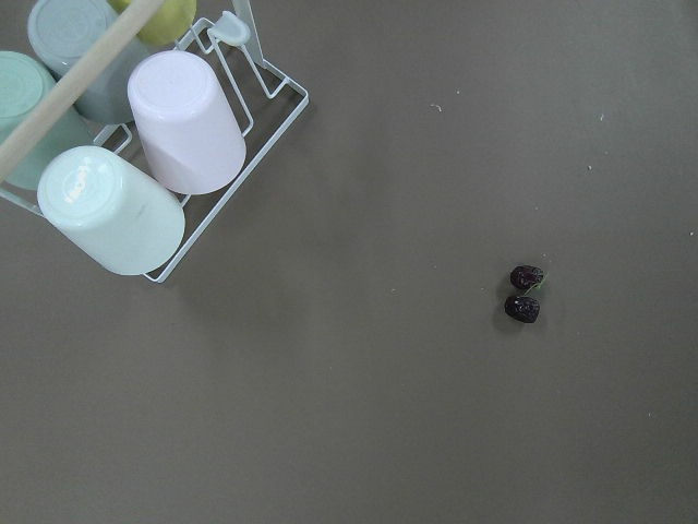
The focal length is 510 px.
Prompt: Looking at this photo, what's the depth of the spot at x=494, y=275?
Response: 18.8 inches

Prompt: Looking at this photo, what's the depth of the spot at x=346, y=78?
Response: 19.7 inches

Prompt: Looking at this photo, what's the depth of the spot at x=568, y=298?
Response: 18.7 inches

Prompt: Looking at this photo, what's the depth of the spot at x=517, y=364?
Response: 18.3 inches

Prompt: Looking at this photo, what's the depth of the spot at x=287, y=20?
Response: 20.0 inches

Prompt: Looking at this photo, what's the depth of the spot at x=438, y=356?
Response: 18.2 inches

